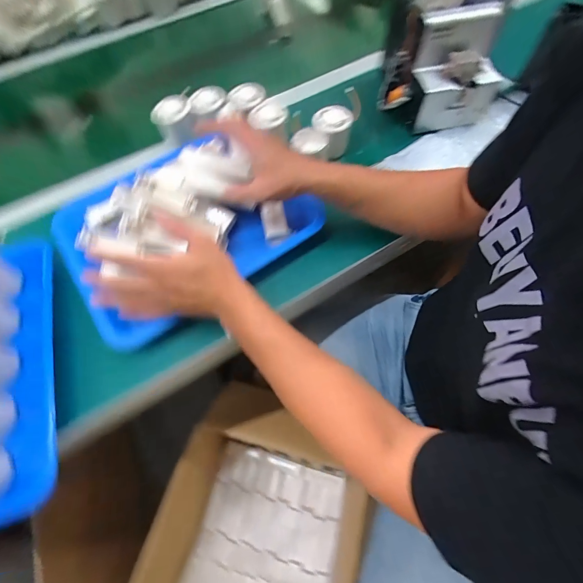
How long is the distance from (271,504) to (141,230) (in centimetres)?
72.0

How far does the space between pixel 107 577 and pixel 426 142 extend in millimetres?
1010

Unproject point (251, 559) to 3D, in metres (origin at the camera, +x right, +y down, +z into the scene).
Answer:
(-0.091, 0.614, 0.725)

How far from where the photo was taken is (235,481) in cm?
80.5

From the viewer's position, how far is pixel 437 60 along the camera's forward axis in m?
0.48

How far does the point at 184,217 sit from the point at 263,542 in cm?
76.5

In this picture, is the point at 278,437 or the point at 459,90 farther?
the point at 278,437

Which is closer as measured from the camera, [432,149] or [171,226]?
[171,226]

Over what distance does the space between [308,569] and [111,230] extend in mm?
825

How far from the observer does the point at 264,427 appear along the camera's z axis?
645mm

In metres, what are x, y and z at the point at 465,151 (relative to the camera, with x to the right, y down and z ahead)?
(0.283, -0.228, 0.516)

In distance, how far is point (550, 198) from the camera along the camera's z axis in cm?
23.2

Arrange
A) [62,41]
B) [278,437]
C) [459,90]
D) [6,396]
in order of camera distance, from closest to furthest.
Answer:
1. [6,396]
2. [459,90]
3. [278,437]
4. [62,41]

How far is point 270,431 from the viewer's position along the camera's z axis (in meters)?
0.64

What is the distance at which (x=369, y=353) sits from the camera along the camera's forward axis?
0.56 meters

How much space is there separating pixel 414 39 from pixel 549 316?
462 millimetres

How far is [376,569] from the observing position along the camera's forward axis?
1.448 ft

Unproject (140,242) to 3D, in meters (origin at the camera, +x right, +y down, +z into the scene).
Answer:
(-0.206, -0.066, 0.432)

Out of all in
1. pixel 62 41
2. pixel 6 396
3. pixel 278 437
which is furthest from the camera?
pixel 62 41

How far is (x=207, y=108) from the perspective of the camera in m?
0.52

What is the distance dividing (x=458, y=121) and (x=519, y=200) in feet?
1.16

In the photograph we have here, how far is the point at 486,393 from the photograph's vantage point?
251 millimetres

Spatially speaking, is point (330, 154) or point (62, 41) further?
point (62, 41)
